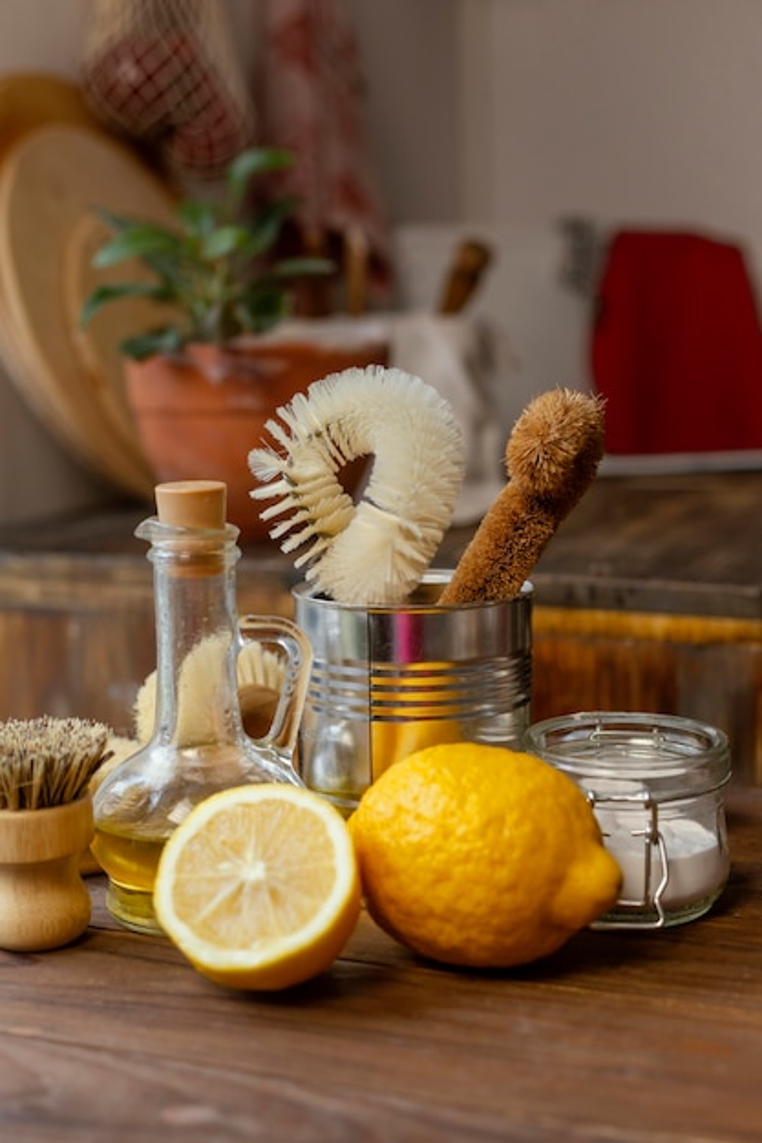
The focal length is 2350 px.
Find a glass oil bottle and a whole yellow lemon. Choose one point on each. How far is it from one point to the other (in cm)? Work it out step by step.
Glass oil bottle: pixel (185, 707), depth ≈ 88.6 cm
Whole yellow lemon: pixel (481, 855), depth ≈ 83.6 cm
Difference in the image plane ≈ 12.1 cm
Depth difference = 88.6 − 83.6 = 5.0 cm
Total distance = √(difference in the image plane² + depth difference²) = √(12.1² + 5.0²) = 13.1 cm
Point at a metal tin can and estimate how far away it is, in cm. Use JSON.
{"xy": [408, 681], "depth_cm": 91.8}
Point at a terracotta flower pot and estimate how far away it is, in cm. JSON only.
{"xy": [231, 408], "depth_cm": 160.2}
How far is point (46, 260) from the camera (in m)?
1.767
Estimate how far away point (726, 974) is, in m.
0.847
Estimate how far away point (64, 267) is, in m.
1.784
